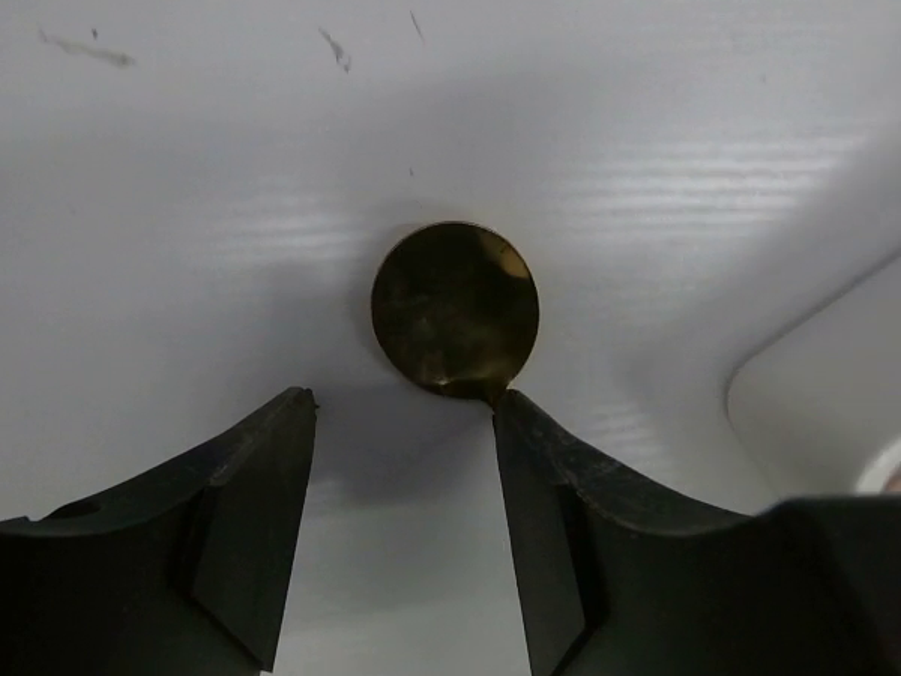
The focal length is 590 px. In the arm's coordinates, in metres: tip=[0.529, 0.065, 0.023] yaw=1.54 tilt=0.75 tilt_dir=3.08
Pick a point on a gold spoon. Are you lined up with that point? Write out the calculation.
Gold spoon: at (455, 311)
Going straight down, the gripper lands at: (401, 394)
Offset right in the image ~ 0.013 m
Offset up in the image ~ 0.021 m
Image right, in the arm's axes = (cos(yaw), sin(yaw)) = (cos(1.54), sin(1.54)) = (0.031, 1.000)
Image up, in the arm's axes = (-sin(yaw), cos(yaw)) = (-1.000, 0.031)
Move = offset right * image right + offset up * image up = 0.013 * (0.031, 1.000) + 0.021 * (-1.000, 0.031) = (-0.021, 0.014) m
Target = tip + move = (0.529, 0.065) + (-0.021, 0.014) = (0.508, 0.079) m
Length of the move = sqrt((-0.021)**2 + 0.014**2) = 0.025 m
Lined up (within 0.02 m)? 0.025 >= 0.02, so no
